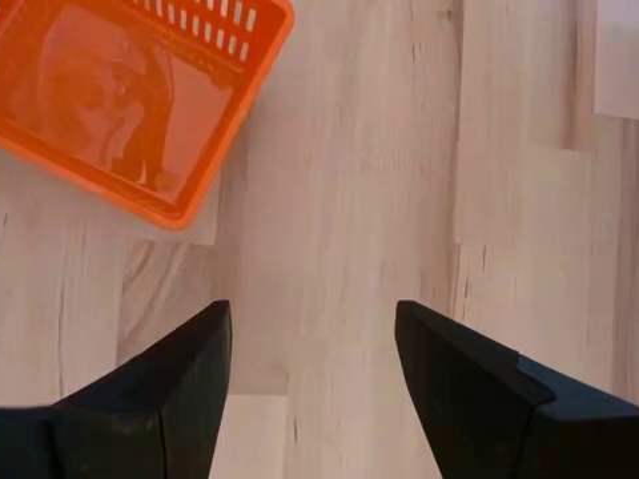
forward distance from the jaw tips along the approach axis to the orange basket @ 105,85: 14.3cm
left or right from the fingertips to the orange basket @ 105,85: left
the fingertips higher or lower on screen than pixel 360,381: higher
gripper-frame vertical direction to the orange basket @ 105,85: up
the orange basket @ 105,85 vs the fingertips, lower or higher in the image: higher
